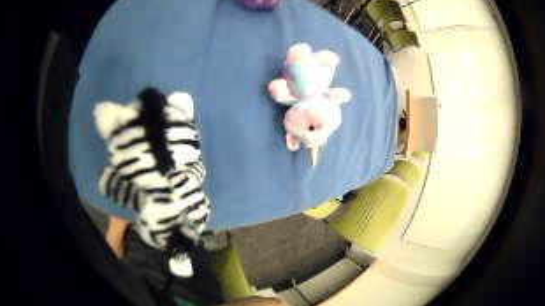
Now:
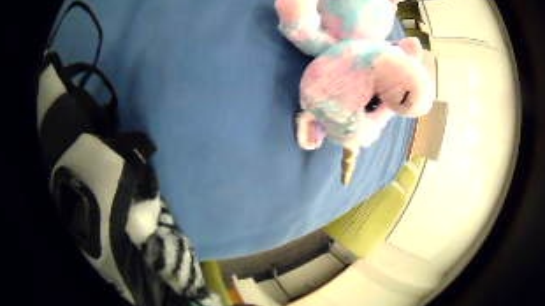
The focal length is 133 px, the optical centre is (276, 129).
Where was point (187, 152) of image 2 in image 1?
[236, 156]
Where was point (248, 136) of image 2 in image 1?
[262, 147]
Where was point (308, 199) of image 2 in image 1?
[299, 181]
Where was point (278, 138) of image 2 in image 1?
[276, 146]
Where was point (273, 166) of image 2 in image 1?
[275, 160]
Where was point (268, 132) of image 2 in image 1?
[271, 144]
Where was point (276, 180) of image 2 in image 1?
[278, 168]
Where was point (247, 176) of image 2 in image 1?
[263, 166]
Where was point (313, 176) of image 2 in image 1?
[299, 166]
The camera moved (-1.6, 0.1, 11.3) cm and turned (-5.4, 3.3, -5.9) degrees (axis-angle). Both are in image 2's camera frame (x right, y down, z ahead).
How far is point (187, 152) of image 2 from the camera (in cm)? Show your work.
Same point in image 1: (236, 156)
Lens distortion: too large to triangulate
Depth: about 7.2 cm
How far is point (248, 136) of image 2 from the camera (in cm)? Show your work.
Same point in image 1: (262, 147)
Lens distortion: small
Without the rotation = (262, 147) rotated by (5.4, -3.3, 5.9) degrees = (253, 133)
Parallax in x = 253 - 248 = 5 px, too small to triangulate
Depth: about 8.9 cm
